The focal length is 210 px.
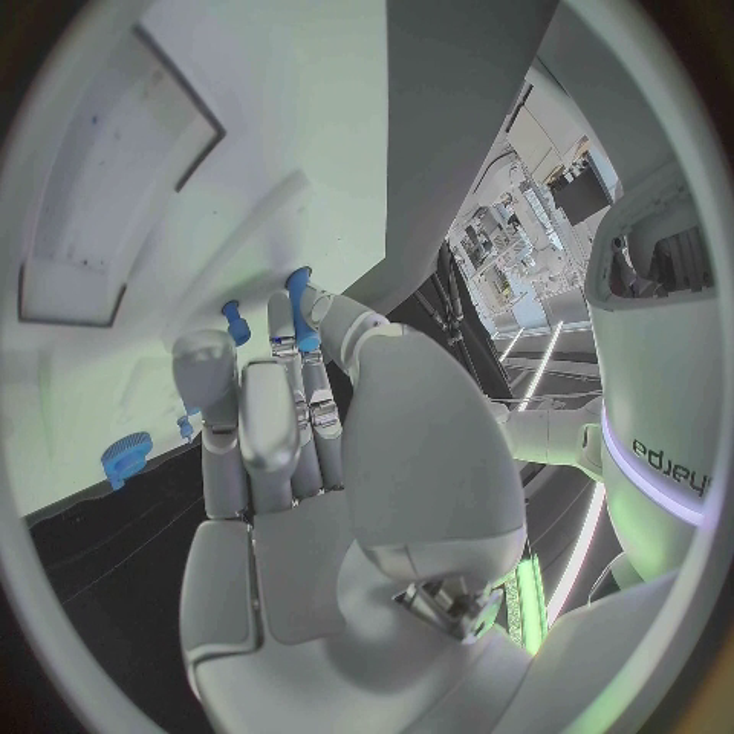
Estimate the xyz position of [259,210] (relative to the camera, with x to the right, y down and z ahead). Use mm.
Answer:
(-46, -57, 77)

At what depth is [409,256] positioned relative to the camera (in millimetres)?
297

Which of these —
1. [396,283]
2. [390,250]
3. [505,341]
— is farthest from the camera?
[505,341]

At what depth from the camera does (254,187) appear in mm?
67

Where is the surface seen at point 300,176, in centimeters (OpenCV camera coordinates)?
(-2.8, -7.1, 7.8)

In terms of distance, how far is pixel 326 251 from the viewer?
14.7 cm

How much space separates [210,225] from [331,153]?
0.198 feet

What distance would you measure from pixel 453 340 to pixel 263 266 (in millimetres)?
659

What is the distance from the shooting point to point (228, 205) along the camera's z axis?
0.06m

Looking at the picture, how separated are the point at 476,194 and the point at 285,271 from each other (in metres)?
2.53

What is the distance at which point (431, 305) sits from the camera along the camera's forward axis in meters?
0.69

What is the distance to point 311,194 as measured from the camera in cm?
9.2

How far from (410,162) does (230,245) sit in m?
0.12

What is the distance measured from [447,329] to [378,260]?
1.689ft

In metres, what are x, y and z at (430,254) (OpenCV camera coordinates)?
(0.144, -0.183, 0.382)

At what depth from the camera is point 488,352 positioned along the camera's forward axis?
56.19 inches

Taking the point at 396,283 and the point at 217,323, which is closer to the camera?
the point at 217,323

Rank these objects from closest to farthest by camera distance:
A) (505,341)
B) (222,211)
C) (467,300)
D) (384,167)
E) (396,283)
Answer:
(222,211), (384,167), (396,283), (467,300), (505,341)

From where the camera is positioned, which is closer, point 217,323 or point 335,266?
point 217,323

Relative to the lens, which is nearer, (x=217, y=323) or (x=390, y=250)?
(x=217, y=323)

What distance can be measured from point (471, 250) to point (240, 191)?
12.942 feet

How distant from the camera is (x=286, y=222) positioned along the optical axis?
0.10 m

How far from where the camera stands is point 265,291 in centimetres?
12.8
